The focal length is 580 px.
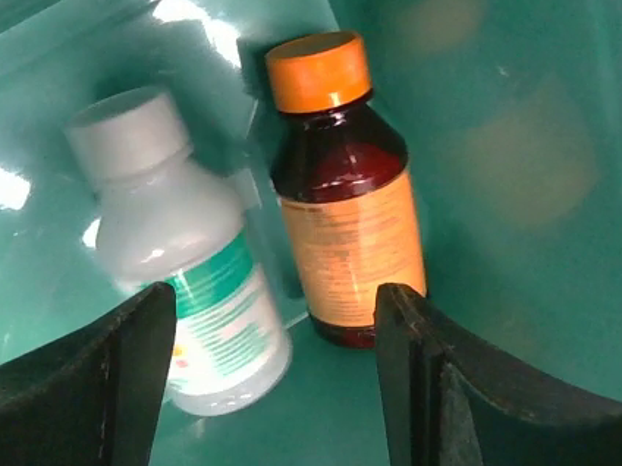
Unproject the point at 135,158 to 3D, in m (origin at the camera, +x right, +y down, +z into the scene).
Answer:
(-0.048, -0.020, 0.156)

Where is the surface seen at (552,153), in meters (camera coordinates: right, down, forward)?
(0.050, -0.016, 0.119)

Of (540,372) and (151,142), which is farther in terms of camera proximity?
(151,142)

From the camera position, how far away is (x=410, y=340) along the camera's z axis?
10.5 centimetres

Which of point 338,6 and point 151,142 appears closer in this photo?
point 151,142

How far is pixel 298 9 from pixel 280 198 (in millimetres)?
62

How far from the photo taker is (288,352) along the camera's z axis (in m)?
0.199

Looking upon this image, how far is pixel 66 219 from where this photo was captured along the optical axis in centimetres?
19.0

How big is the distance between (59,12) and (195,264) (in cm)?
8.3

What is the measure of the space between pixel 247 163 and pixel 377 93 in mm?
51

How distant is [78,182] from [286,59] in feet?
0.260

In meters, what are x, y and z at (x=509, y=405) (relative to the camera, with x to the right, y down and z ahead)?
(0.023, 0.020, 0.067)

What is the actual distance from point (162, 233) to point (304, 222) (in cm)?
4.6

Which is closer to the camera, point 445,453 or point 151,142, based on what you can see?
point 445,453

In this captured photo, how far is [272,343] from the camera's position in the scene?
7.41 inches

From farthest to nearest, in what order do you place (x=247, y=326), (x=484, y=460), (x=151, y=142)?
(x=247, y=326), (x=151, y=142), (x=484, y=460)

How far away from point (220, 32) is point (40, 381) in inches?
5.20

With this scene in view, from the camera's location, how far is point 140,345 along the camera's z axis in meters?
0.111

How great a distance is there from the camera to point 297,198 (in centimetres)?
18.0

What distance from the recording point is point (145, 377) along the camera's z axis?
11.5 centimetres

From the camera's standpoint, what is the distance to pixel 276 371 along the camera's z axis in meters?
0.191

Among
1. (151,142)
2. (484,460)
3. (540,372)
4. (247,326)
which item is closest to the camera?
(484,460)

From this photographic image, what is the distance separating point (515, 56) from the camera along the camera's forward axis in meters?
0.113
